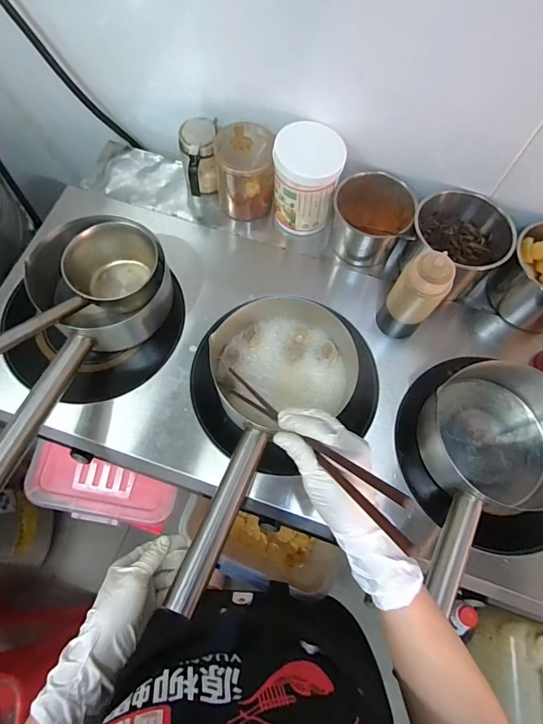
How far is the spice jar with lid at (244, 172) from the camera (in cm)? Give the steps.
Edge pixels: (245, 121), (245, 222)
Actual size ≈ 18.1 cm
Size in the image = 222 - 121 = 101 px
Focal length ≈ 420 px
Distance from the camera = focal length × actual size / size in the image = 420 × 18.1 / 101 = 75.3 cm
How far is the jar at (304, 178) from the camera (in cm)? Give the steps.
Edge pixels: (307, 121), (307, 235)
Actual size ≈ 19.9 cm
Size in the image = 235 - 121 = 114 px
Distance from the camera = focal length × actual size / size in the image = 420 × 19.9 / 114 = 73.3 cm
